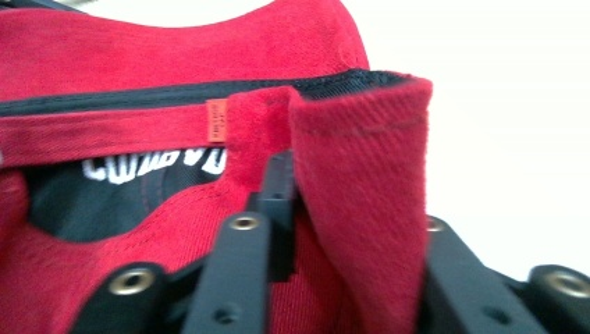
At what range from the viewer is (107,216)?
0.15 meters

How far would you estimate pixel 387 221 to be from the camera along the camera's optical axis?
6.0cm

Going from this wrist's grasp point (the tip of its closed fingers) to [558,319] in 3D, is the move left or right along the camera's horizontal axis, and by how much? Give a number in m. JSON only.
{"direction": "right", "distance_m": 0.041}

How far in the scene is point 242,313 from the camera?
0.05 meters

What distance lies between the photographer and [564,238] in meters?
0.11

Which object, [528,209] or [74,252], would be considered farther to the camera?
[74,252]

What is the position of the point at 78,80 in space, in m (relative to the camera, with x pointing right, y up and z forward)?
(-0.129, 0.052, 0.179)

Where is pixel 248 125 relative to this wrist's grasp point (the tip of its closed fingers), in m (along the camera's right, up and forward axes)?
(-0.030, 0.025, 0.028)

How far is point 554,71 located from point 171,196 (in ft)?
0.66

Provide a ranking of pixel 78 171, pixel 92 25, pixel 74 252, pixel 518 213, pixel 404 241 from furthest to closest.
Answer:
pixel 92 25 → pixel 78 171 → pixel 74 252 → pixel 518 213 → pixel 404 241

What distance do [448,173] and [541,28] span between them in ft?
0.38

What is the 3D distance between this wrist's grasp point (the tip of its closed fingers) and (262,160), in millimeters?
37

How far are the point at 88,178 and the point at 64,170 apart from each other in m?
0.02

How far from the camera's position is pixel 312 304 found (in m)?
0.09

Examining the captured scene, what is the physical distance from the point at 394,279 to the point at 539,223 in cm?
8.7

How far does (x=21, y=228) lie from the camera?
15.5 cm

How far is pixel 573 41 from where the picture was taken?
0.16 m

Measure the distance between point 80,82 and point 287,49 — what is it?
125 mm

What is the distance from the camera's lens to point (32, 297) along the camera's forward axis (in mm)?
124

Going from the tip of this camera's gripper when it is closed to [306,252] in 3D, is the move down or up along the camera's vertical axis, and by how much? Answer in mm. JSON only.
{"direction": "down", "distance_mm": 18}

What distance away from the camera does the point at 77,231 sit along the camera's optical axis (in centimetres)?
15.3

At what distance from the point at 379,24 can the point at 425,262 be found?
6.61 inches

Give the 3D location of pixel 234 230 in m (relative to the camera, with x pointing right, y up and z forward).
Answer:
(-0.014, -0.015, 0.072)

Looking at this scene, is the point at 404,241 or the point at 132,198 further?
the point at 132,198

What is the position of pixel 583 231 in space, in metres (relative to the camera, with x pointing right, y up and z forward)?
(0.106, -0.024, 0.110)

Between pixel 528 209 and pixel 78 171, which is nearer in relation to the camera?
pixel 528 209

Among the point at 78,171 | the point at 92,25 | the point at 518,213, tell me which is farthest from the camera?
the point at 92,25
